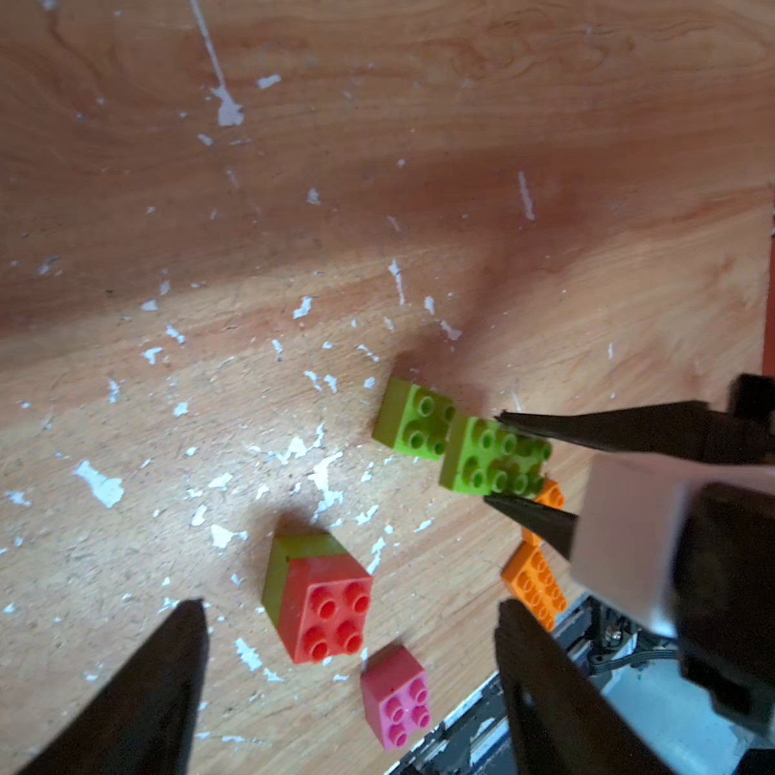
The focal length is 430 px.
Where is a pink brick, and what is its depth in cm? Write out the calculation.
Position in the image: (394, 682)
Endpoints: (366, 720), (425, 677)
Size in the image = sqrt((425 - 366)^2 + (720 - 677)^2) = 73 px
Real size ≈ 3.8 cm
Distance from the camera = focal length * real size / size in the image = 430 * 3.8 / 73 = 22.4 cm
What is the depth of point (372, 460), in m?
0.23
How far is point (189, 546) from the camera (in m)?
0.18
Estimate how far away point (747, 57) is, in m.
0.38
